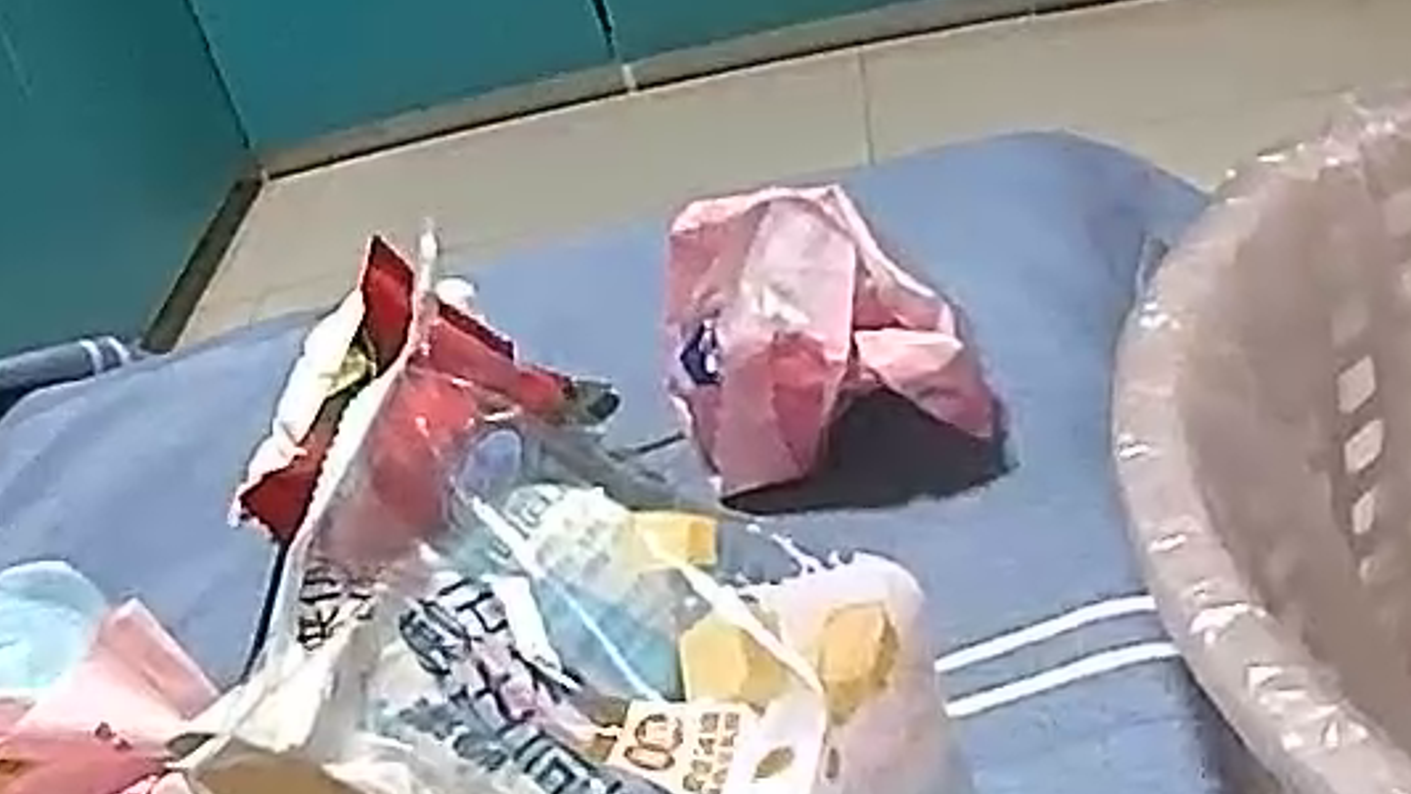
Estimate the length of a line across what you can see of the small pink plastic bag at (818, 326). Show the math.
Actual size ≈ 6.2 cm
Opposite edges: (671, 357), (943, 300)
Size in pixels = √((943 - 671)² + (357 - 300)²) = 278 px
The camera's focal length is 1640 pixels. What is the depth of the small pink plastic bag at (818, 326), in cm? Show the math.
Depth = focal length × actual size / size in pixels = 1640 × 6.2 / 278 = 36.6 cm
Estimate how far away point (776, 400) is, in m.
0.352
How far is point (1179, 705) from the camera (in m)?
0.293
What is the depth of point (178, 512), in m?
0.453
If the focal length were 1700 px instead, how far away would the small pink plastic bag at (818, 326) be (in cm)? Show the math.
Depth = focal length × actual size / size in pixels = 1700 × 6.2 / 278 = 37.9 cm
